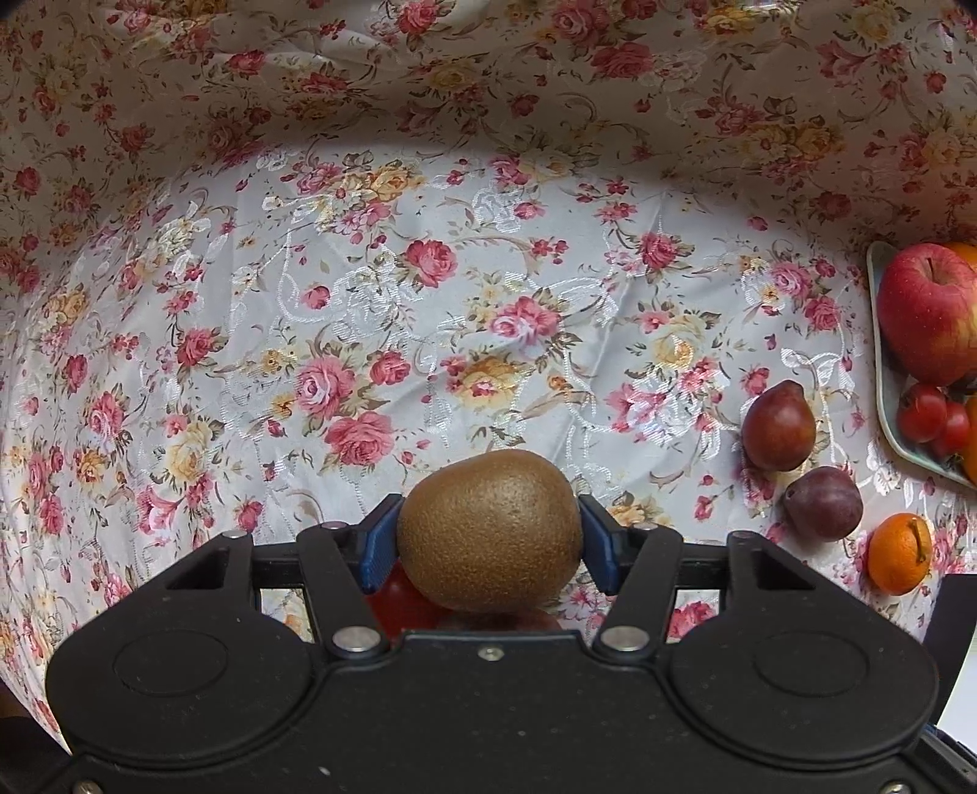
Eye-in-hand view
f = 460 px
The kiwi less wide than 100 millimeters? Yep.
